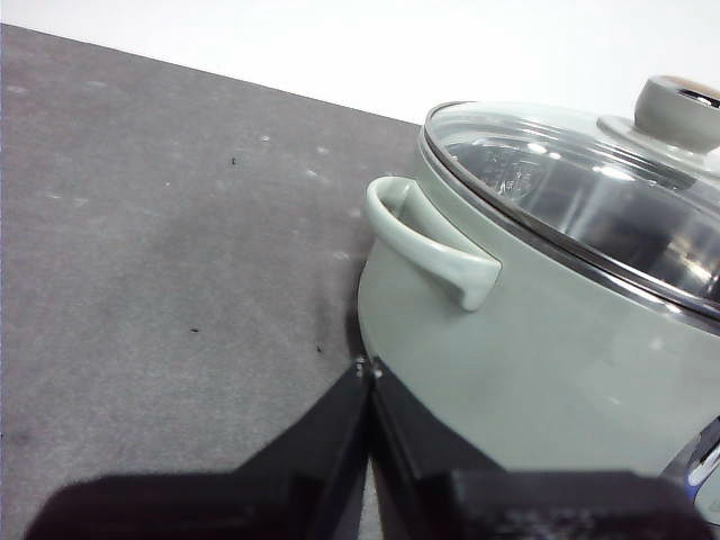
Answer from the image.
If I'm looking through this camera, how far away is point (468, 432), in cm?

~23.9 cm

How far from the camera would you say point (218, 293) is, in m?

~0.328 m

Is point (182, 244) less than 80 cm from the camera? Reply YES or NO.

YES

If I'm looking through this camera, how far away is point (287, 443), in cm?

~8.7 cm

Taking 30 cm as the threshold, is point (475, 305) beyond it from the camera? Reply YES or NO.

NO

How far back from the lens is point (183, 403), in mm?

~252 mm

